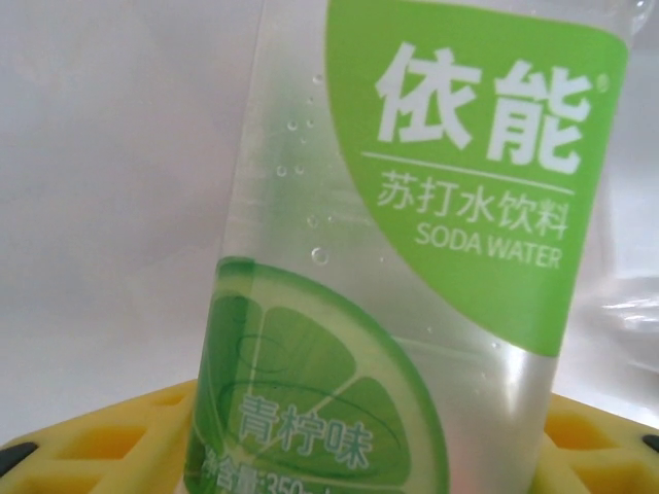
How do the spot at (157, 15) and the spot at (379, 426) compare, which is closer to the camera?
the spot at (379, 426)
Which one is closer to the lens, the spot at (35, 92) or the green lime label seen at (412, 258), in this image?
the green lime label seen at (412, 258)
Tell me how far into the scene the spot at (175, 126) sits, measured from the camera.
5.7 inches
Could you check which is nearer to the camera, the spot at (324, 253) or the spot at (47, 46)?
the spot at (324, 253)
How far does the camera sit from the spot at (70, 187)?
5.6 inches
